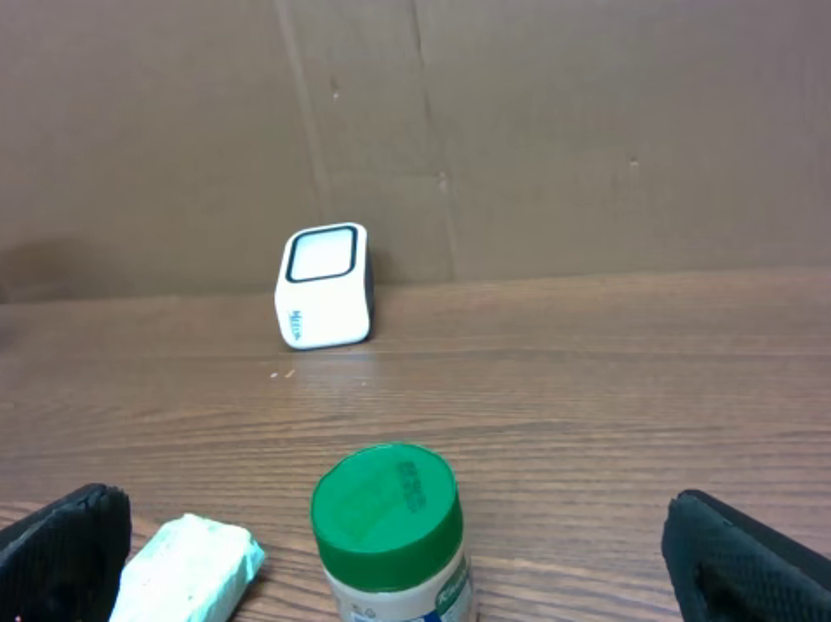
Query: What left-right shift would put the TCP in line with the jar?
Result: left by 0.6 centimeters
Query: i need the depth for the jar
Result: around 24.1 centimeters
